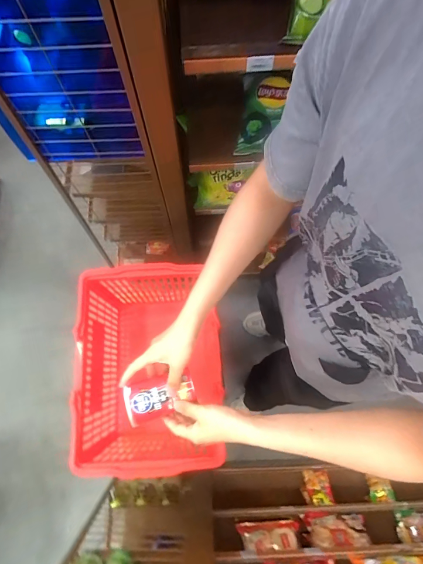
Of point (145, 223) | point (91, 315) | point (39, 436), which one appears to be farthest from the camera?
point (39, 436)

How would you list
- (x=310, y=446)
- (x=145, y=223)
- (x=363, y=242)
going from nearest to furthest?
(x=363, y=242)
(x=310, y=446)
(x=145, y=223)

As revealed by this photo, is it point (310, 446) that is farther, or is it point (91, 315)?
point (91, 315)

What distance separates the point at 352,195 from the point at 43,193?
7.122 feet

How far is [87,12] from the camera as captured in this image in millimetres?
403

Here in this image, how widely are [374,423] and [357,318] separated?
14.4cm

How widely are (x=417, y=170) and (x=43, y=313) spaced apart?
5.904 feet

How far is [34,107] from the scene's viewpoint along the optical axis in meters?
0.547

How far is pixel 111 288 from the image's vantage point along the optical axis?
2.684 ft

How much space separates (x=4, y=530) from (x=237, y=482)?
1101 mm

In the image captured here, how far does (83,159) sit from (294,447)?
65.6 centimetres

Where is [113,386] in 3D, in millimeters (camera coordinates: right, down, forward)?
(-249, 265, 846)

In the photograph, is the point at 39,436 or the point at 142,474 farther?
the point at 39,436

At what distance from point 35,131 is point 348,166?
563 mm

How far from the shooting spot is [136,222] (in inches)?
39.73

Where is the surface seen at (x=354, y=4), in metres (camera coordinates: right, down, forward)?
(0.106, -0.206, 0.248)

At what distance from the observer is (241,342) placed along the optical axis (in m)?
1.594

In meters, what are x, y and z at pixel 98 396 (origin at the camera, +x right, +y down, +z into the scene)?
(-0.257, 0.260, 0.762)

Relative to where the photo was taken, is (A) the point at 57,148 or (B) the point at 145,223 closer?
(A) the point at 57,148

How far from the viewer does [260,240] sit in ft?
1.732

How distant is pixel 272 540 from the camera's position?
101.8 centimetres

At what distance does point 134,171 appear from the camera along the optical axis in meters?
0.745

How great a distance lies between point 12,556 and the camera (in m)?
1.485
